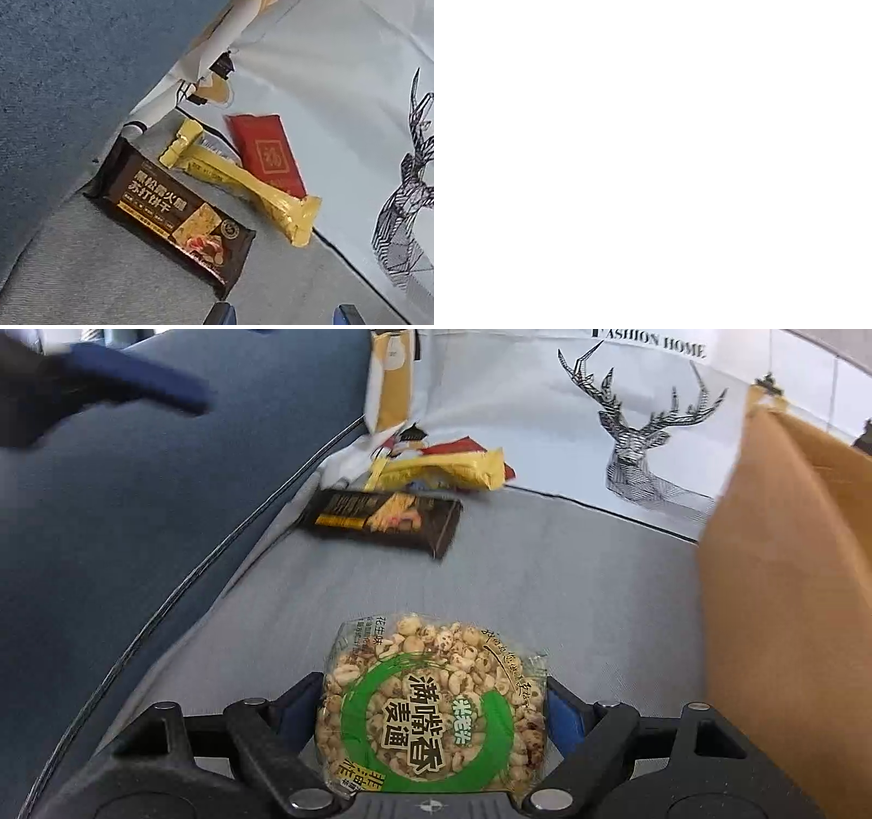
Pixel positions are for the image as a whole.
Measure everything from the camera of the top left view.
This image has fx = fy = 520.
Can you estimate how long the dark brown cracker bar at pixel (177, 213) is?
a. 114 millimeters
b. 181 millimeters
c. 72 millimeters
a.
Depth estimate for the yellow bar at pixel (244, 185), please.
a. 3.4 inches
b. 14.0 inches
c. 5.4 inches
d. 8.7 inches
b.
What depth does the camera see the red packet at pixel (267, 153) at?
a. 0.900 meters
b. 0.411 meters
b.
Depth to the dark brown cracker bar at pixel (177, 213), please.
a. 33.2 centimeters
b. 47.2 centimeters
a.
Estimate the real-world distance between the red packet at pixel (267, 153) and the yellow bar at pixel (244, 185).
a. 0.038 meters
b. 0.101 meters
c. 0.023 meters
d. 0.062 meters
d.
